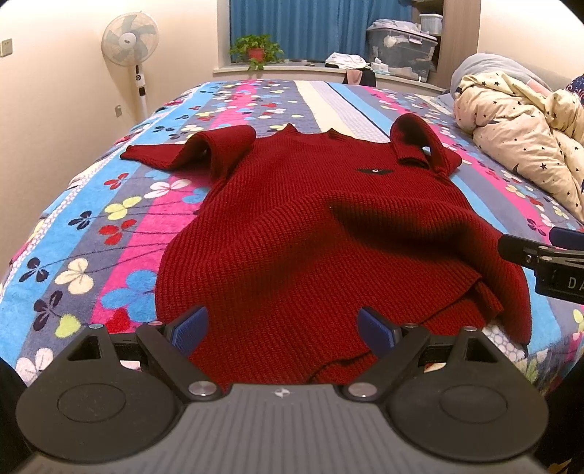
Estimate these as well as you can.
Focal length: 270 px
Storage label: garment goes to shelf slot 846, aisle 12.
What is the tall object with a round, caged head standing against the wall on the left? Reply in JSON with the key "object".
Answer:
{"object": "fan"}
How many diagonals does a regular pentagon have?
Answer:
Five diagonals
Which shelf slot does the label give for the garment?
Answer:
The label gives shelf slot 846.
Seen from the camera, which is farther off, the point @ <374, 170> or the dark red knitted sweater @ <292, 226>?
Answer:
point @ <374, 170>
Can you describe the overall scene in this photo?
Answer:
A dark red garment is spread out on a bed covered with a colourful striped, floral bedspread. Behind the bed are a standing fan, a potted plant and a storage bin in front of blue curtains. A dark gripper with blue tips reaches in from the bottom of the view.
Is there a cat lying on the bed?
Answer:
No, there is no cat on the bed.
